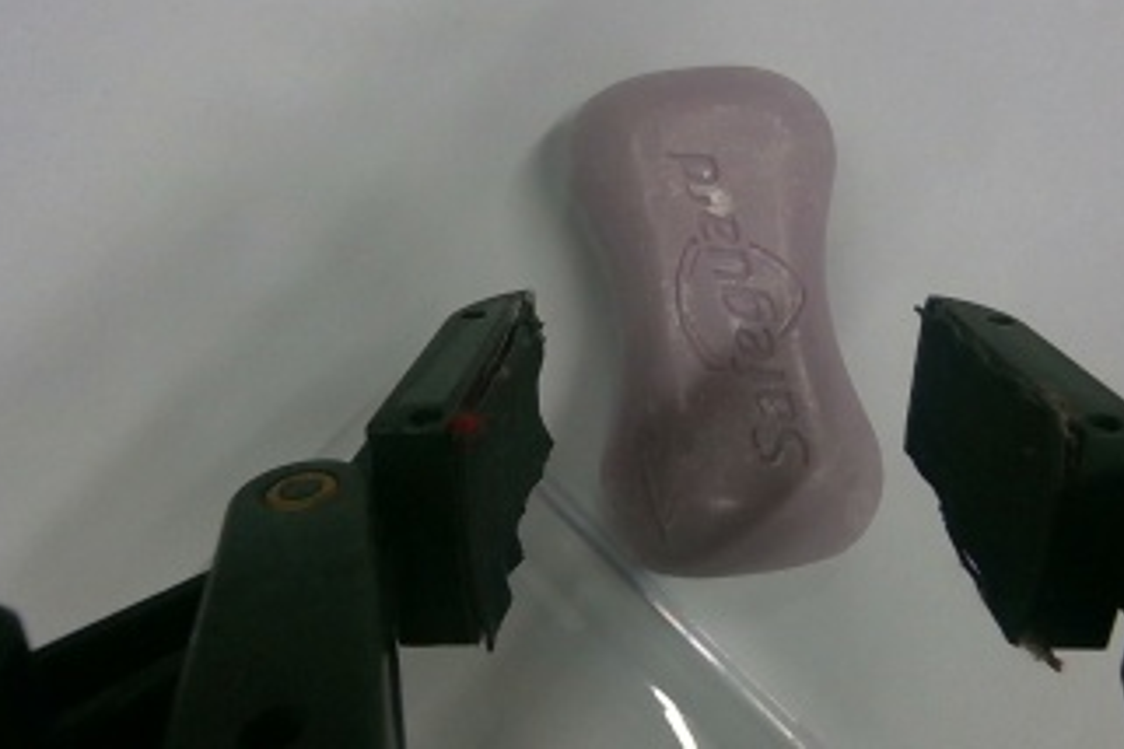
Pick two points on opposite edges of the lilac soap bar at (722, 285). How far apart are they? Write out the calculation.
Actual size ≈ 8.9 cm
Edge pixels: (701, 72), (752, 570)
Size in the image = √((752 - 701)² + (570 - 72)²) = 501 px
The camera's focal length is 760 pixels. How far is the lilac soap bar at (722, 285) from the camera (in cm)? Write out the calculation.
Depth = focal length × actual size / size in the image = 760 × 8.9 / 501 = 13.5 cm
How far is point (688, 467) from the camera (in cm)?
12.6
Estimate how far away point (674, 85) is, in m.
0.137
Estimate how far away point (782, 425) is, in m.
0.127
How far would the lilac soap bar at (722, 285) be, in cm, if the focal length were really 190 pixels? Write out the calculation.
Depth = focal length × actual size / size in the image = 190 × 8.9 / 501 = 3.4 cm
